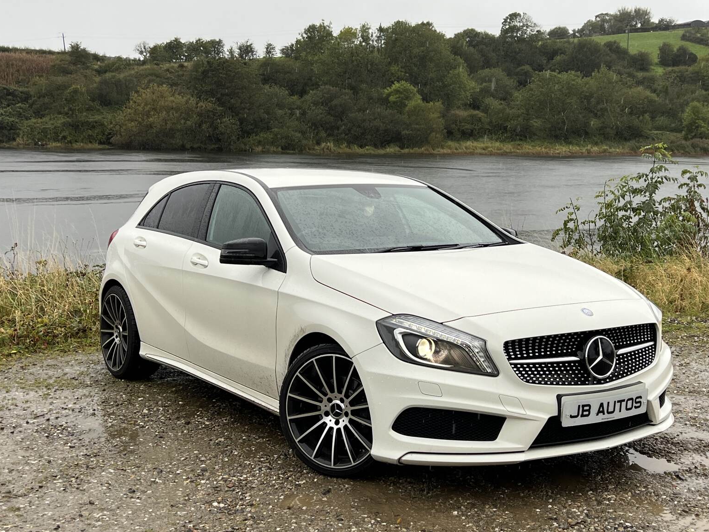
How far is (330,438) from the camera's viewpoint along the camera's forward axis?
430 cm

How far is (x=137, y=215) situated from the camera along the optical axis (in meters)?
6.44

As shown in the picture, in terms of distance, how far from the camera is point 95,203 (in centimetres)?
3123

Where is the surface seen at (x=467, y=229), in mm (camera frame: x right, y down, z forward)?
(743, -240, 5447)

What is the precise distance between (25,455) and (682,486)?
144 inches

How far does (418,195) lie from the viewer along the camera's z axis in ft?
18.5

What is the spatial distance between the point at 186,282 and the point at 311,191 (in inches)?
39.7

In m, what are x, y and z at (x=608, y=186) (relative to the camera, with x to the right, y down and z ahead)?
(12.63, -3.97, 41.12)

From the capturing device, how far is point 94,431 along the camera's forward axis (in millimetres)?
5292

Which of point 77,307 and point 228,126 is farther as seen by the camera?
point 228,126

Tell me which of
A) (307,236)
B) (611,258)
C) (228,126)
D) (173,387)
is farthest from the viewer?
(228,126)

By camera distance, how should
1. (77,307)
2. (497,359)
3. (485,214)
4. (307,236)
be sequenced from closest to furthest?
(497,359), (307,236), (77,307), (485,214)

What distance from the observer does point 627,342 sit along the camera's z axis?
4149mm

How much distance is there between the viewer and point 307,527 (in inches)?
148

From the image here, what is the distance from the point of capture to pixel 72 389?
639 centimetres

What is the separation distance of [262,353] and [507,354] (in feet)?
5.01

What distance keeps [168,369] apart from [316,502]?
3.18 meters

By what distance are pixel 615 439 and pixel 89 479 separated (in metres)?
2.74

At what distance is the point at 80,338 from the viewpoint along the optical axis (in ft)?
28.0

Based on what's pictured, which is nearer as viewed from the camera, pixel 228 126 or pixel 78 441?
pixel 78 441

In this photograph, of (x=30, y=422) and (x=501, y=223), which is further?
(x=501, y=223)

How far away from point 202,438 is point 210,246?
1.20m

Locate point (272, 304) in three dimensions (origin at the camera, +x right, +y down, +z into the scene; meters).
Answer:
(-0.45, 0.21, 4.60)
